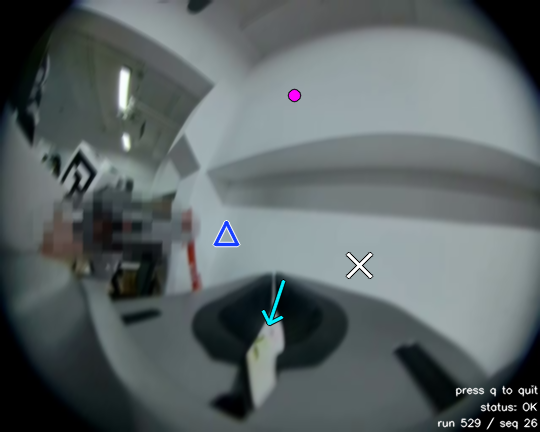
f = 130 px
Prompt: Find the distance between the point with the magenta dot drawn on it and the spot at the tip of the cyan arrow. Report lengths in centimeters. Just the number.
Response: 87.3

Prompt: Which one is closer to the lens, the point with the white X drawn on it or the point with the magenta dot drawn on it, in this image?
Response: point with the white X drawn on it

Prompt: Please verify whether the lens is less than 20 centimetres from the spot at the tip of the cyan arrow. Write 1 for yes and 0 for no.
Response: 0

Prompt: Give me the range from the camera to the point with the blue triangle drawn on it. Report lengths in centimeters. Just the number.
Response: 65.0

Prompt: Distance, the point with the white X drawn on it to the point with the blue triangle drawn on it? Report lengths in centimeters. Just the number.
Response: 60.2

